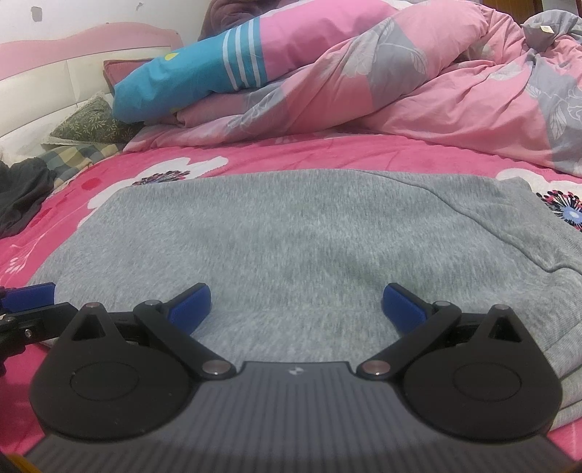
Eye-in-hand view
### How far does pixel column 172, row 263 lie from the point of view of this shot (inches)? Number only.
6.9

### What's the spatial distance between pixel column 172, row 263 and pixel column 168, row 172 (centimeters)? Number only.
31.2

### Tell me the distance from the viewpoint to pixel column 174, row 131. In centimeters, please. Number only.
57.8

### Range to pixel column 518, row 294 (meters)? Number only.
0.106

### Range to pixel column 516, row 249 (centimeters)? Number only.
13.5

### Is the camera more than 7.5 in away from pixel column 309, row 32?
Yes

